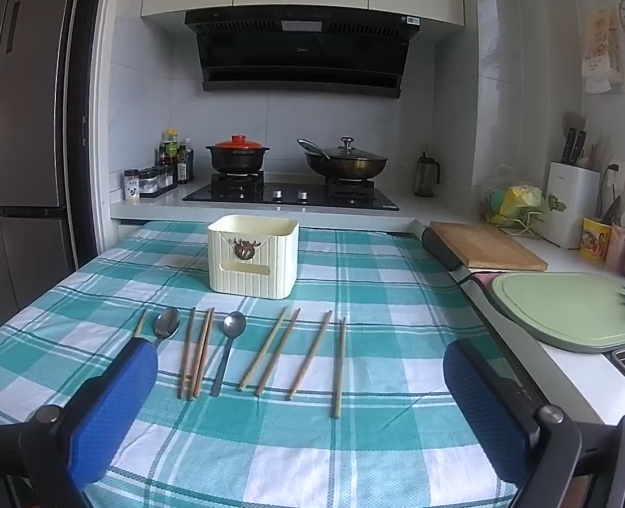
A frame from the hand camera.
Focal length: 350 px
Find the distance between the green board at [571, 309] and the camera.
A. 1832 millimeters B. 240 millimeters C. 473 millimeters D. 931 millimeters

C. 473 millimeters

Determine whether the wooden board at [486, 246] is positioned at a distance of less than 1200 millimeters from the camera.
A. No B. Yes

B. Yes

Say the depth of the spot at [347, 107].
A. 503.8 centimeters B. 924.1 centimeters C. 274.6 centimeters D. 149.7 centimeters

D. 149.7 centimeters

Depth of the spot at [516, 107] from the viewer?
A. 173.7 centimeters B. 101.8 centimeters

B. 101.8 centimeters

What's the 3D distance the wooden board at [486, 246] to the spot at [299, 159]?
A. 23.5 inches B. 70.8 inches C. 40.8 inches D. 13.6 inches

C. 40.8 inches

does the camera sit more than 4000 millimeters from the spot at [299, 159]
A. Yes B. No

B. No

